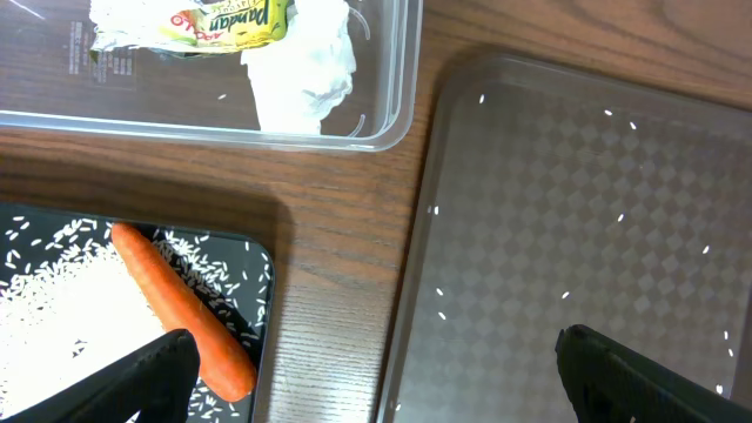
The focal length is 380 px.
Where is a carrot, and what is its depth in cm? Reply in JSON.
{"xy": [228, 370], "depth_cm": 24.6}
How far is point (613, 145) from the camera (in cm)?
29.2
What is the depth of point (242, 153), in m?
0.269
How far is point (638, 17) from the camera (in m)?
0.294
